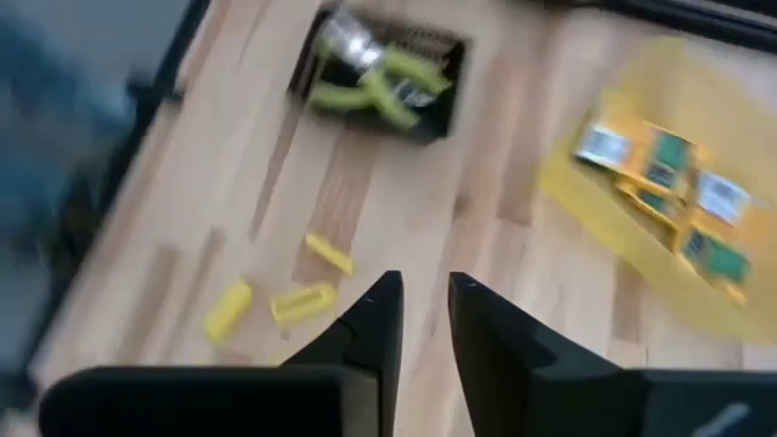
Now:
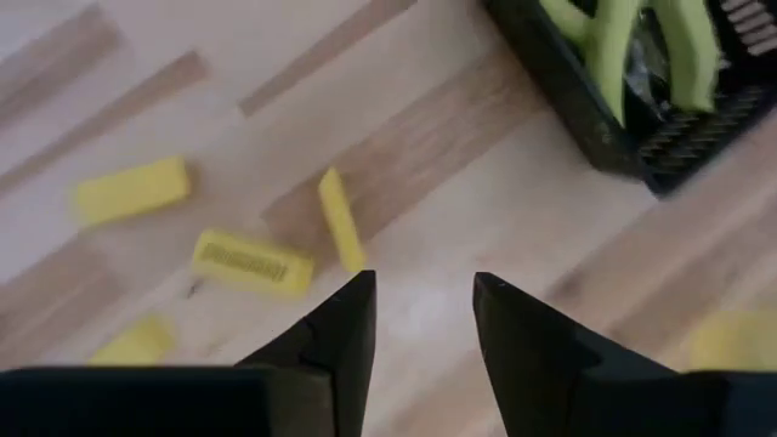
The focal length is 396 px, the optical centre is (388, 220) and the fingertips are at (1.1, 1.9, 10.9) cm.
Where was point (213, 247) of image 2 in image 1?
[279, 305]
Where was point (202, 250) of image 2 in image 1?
[275, 310]
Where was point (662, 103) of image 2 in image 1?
[432, 97]
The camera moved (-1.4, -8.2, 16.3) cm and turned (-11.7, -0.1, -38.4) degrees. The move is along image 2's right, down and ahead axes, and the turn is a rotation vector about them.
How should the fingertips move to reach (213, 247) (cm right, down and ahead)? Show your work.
Match in image 1: (279, 305)
Lens distortion: small
With the camera's turn undone = (279, 305) rotated by (11.7, 0.1, 38.4) degrees = (277, 144)
Shift in y = 144 - 247 = -103 px
Pixels from centre = 144 - 220 = -76 px
Depth = (focal length * move down - pixels from centre * move ahead) / shift = (396 * (-8.2) - (-76) * 16.3) / (-103) = (-3247.2 - (-1238.8)) / (-103) = -2008.4 / (-103) = 19.5 cm
Right of the camera = (x - centre x) * depth / focal length = (213 - 388) * 19.5 / 396 = -8.6 cm
Down from the camera = (y - centre y) * depth / focal length = (247 - 220) * 19.5 / 396 = 1.3 cm
Offset = (right, down, depth) - fingertips = (-8.6, 1.3, 19.5) - (1.1, 1.9, 10.9) = (-9.7, -0.6, 8.6) cm
Between the fingers? no
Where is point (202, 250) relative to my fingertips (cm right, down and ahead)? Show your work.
Match in image 1: (275, 310)
Lens distortion: small
With the camera's turn undone = (275, 310) rotated by (11.7, 0.1, 38.4) degrees = (271, 145)
Shift in y = 145 - 250 = -105 px
Pixels from centre = 145 - 220 = -75 px
Depth = (focal length * move down - pixels from centre * move ahead) / shift = (396 * (-8.2) - (-75) * 16.3) / (-105) = (-3247.2 - (-1222.5)) / (-105) = -2024.7 / (-105) = 19.3 cm
Right of the camera = (x - centre x) * depth / focal length = (202 - 388) * 19.3 / 396 = -9.1 cm
Down from the camera = (y - centre y) * depth / focal length = (250 - 220) * 19.3 / 396 = 1.5 cm
Offset = (right, down, depth) - fingertips = (-9.1, 1.5, 19.3) - (1.1, 1.9, 10.9) = (-10.2, -0.4, 8.4) cm
Between the fingers? no
